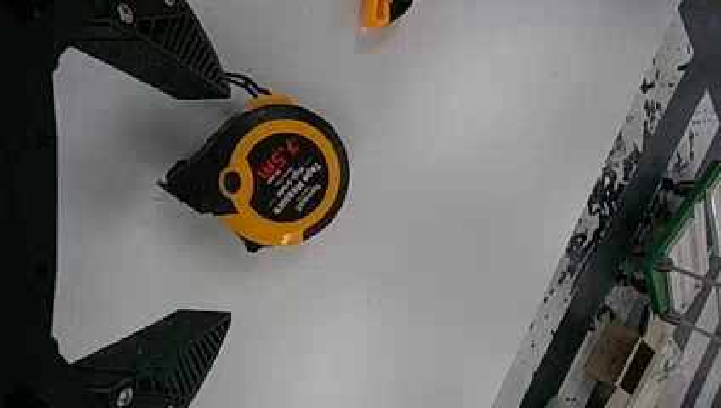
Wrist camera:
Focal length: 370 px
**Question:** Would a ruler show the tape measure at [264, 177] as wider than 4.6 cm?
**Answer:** Yes.

